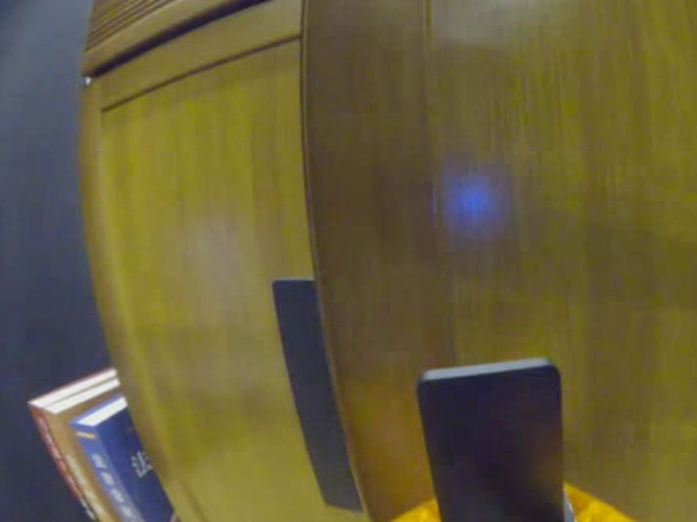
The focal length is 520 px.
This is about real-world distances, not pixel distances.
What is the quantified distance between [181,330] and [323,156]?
23.9 cm

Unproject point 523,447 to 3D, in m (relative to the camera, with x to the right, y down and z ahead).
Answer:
(0.035, 0.045, 0.096)

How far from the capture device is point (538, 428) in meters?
0.095

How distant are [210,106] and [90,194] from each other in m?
0.138

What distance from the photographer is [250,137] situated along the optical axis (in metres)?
0.278

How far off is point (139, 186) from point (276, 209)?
0.122 meters

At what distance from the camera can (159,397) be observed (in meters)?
0.361

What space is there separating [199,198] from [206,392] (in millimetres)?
146

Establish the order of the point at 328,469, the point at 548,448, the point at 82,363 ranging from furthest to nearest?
1. the point at 82,363
2. the point at 328,469
3. the point at 548,448

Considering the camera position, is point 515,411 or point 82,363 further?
point 82,363

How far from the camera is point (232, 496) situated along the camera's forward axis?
36.1cm

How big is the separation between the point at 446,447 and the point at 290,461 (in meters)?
0.250

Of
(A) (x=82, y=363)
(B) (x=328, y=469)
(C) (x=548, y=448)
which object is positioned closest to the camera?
(C) (x=548, y=448)

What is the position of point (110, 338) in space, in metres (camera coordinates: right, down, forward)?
(-0.194, 0.062, 0.369)

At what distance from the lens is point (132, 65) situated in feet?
1.043

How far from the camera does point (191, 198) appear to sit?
12.05 inches

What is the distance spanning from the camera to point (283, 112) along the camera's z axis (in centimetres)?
26.5

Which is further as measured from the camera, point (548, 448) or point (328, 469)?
point (328, 469)

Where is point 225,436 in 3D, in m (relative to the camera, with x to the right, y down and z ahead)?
(-0.095, 0.137, 0.339)

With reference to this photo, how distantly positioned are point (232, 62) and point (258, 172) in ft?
0.264

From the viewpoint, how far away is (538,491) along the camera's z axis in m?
0.095

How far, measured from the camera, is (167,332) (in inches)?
13.34
